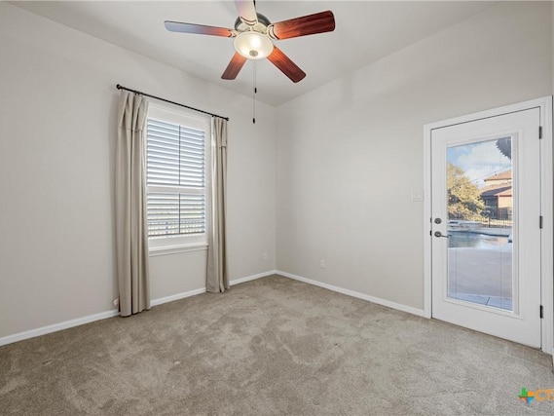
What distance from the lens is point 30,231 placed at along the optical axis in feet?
8.35

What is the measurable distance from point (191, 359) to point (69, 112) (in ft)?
8.76

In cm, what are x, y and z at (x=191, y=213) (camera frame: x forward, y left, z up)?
(371, 119, -8)

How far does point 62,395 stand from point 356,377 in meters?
1.96

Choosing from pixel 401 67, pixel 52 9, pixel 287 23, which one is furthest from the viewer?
pixel 401 67

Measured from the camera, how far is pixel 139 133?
121 inches

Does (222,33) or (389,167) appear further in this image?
(389,167)

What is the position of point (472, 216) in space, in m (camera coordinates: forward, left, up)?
(2.44, -1.91, -0.08)

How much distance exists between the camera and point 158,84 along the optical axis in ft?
10.9

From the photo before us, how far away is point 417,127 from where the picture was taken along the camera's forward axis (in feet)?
9.36

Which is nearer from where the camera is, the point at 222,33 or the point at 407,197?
the point at 222,33

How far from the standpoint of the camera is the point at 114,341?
2.42 metres

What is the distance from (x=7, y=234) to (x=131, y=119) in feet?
5.14

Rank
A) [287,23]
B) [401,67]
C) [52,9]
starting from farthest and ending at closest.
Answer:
1. [401,67]
2. [52,9]
3. [287,23]

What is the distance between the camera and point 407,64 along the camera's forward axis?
294cm

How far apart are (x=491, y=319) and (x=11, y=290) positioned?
438cm

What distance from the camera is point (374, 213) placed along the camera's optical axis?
128 inches

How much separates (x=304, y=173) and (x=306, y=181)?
0.45ft

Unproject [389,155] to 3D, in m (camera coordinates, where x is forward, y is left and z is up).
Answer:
(3.10, -1.38, 0.64)

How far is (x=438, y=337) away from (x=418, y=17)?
3.05 meters

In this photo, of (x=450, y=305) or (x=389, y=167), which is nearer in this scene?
(x=450, y=305)

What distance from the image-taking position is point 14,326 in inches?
97.0

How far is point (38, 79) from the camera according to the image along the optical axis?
102 inches
